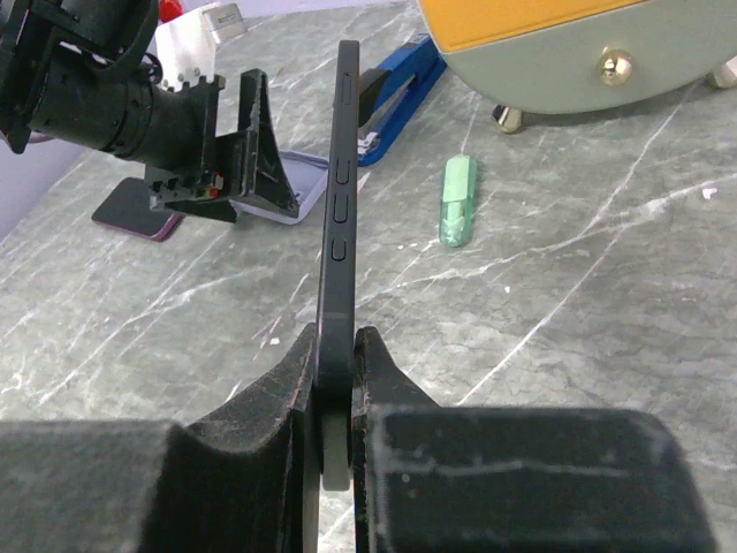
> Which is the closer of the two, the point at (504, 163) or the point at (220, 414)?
The point at (220, 414).
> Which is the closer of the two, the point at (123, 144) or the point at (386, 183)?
The point at (123, 144).
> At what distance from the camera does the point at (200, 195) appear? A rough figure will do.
38cm.
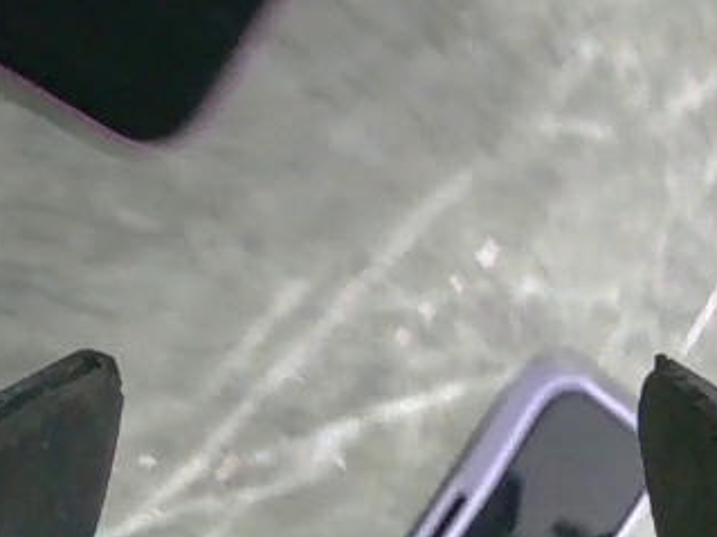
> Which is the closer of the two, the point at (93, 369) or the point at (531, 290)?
The point at (93, 369).
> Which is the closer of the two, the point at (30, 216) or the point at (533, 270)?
The point at (30, 216).
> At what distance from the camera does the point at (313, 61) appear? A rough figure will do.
20cm.
